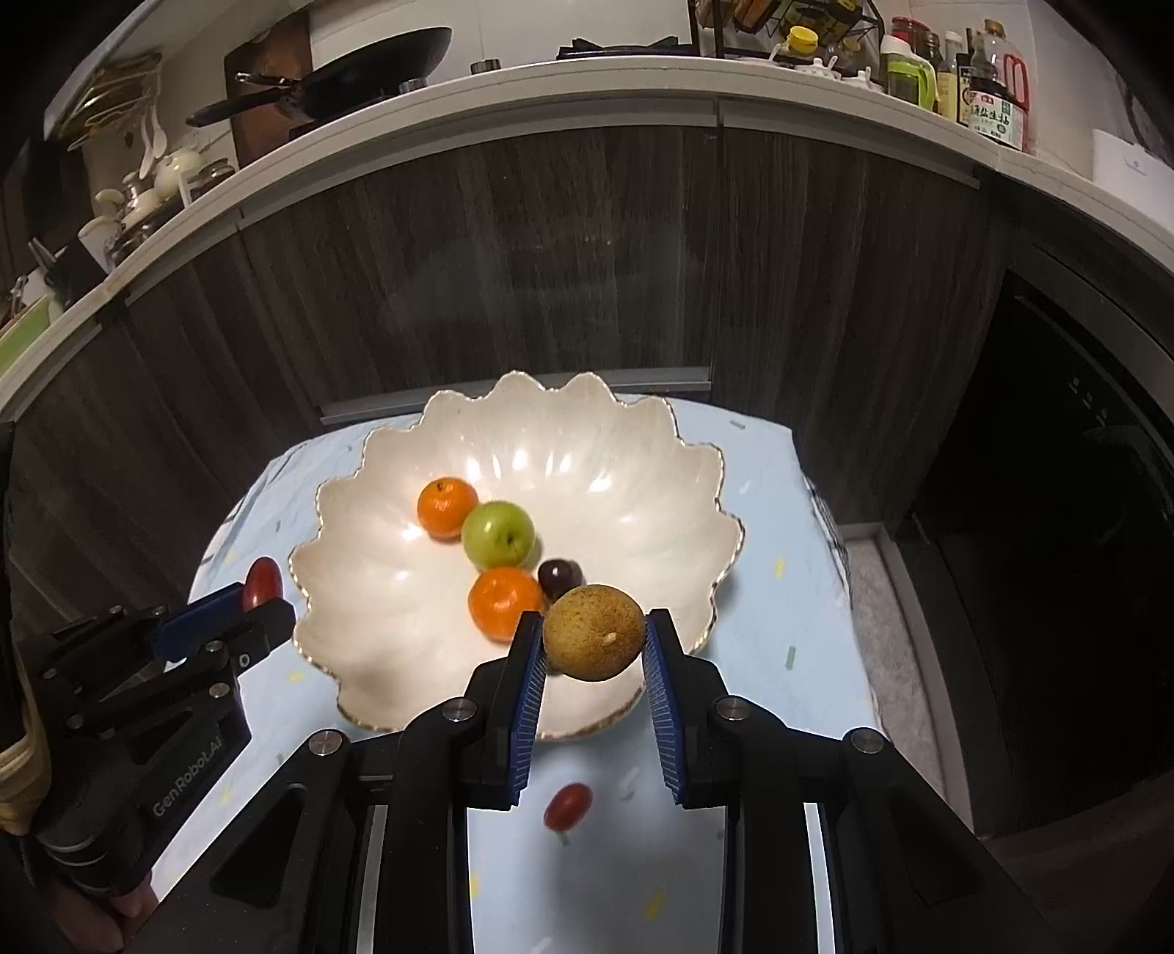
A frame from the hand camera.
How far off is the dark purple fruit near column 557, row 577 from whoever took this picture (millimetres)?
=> Maybe 276 millimeters.
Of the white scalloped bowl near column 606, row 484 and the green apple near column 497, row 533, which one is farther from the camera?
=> I think the white scalloped bowl.
